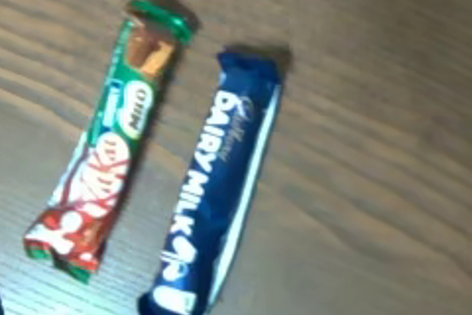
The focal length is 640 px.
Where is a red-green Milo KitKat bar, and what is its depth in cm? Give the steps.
Location: (67, 233)
Edges: (55, 264), (168, 10)
Size in pixels = √((168 - 55)² + (264 - 10)²) = 278 px
Physical size ≈ 13.7 cm
Distance = focal length × physical size / size in pixels = 640 × 13.7 / 278 = 31.5 cm
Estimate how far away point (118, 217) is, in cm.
33.2
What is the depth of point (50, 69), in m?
0.340
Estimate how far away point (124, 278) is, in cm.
32.8
